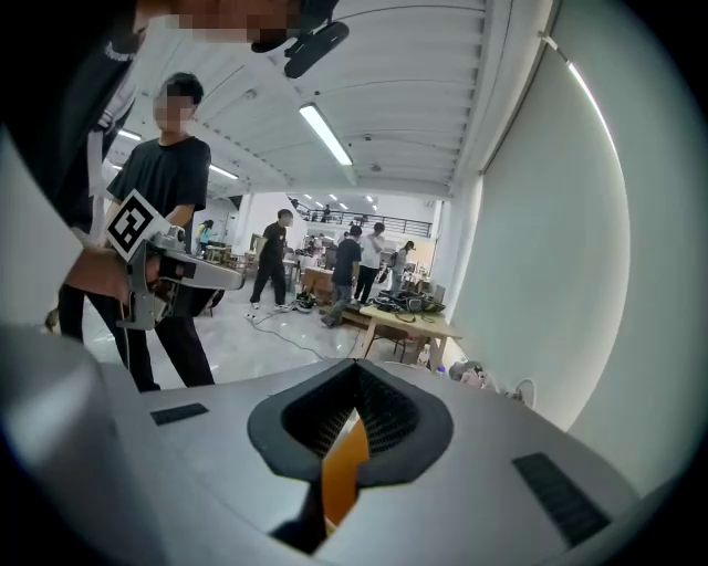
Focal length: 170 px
Next: pixel (316, 300) or pixel (247, 329), which is closer to the camera?
Pixel (247, 329).
I want to know how far pixel (341, 229) is from the camera.
About 4.89 metres.
For pixel (249, 208) and pixel (446, 167), whose distance to the camera is larger?
Pixel (249, 208).
